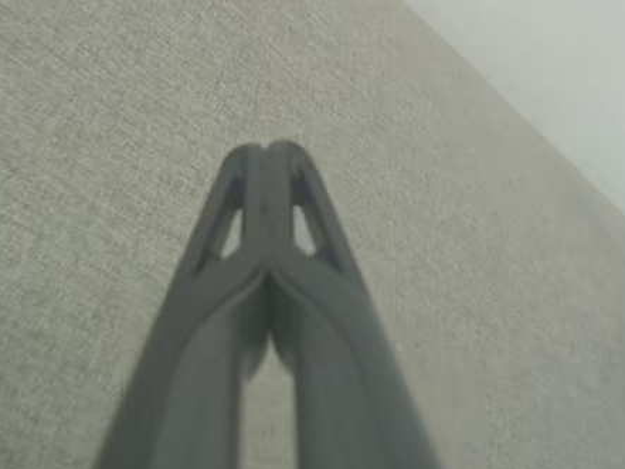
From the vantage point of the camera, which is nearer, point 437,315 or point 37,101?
point 37,101

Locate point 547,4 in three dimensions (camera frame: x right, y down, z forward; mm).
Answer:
(237, -231, 676)

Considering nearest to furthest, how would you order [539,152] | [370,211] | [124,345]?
[124,345], [370,211], [539,152]

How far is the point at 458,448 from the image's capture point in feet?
0.944

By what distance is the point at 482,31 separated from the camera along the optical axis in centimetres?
70.4

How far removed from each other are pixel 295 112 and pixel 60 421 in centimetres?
16.2

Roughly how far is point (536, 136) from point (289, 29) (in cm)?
25.8

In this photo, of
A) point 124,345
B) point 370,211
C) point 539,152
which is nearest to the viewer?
point 124,345

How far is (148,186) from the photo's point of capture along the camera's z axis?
0.226 metres

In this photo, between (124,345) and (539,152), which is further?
(539,152)

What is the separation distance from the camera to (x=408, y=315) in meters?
0.296

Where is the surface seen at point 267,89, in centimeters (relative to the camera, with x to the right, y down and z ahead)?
(-1.9, -6.2, 29.2)

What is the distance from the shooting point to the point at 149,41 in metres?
0.252

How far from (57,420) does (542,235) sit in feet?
1.059

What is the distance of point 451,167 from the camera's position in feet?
1.256

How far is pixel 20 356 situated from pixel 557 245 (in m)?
0.344

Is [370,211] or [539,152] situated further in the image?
[539,152]

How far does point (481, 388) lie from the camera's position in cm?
31.1

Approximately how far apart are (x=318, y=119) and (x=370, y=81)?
0.068 metres

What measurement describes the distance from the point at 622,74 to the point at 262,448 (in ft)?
2.173

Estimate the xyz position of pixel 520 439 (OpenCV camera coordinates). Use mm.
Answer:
(89, 86, 318)

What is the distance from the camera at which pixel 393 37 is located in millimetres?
411

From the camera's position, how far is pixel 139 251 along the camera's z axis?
21.5 centimetres
